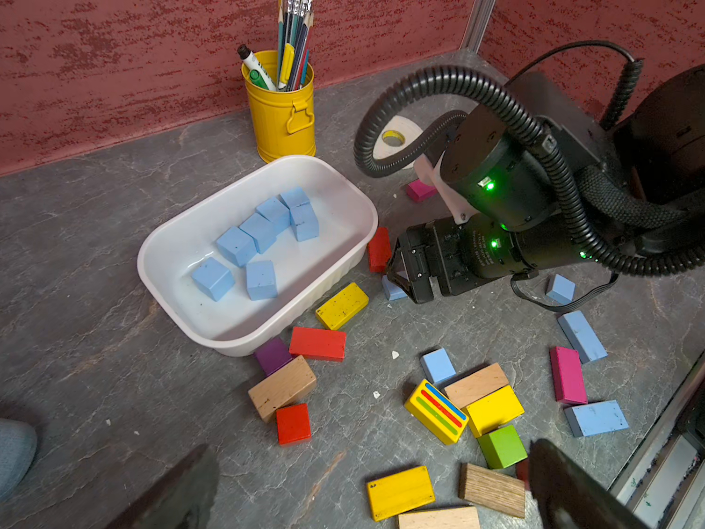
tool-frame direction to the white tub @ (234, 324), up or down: down
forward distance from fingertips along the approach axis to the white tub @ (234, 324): 0.235 m
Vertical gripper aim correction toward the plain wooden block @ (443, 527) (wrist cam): down
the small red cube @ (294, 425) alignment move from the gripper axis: left 0.073 m, down 0.159 m
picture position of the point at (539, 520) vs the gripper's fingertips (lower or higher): lower
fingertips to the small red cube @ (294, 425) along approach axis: 0.141 m
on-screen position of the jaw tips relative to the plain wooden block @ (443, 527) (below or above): above
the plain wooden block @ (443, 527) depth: 0.283 m
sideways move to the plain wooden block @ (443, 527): right 0.063 m
